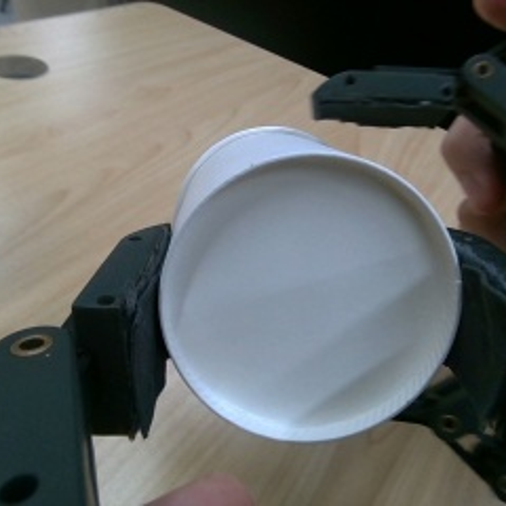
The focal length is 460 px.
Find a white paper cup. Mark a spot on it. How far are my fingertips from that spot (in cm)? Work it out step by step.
Where the fingertips would meet: pixel (294, 261), depth ≈ 11.2 cm
White paper cup: pixel (310, 283), depth ≈ 9.2 cm
Ahead = object depth − fingertip depth = 9.2 − 11.2 = -2.0 cm
Right of the fingertips ≈ 0.2 cm
Down from the fingertips ≈ 0.4 cm
Total distance = √(ahead² + right² + down²) = √((-2.0)² + 0.2² + 0.4²) = 2.0 cm
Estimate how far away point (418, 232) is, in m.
0.091
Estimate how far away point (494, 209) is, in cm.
15.5
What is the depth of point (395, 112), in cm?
14.3
